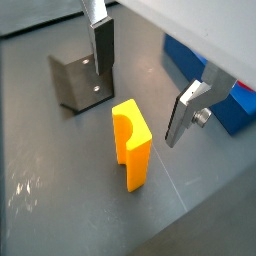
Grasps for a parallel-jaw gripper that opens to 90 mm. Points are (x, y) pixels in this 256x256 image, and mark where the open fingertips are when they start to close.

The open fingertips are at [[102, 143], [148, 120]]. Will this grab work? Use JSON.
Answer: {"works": true}

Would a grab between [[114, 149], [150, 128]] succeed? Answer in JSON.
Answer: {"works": true}

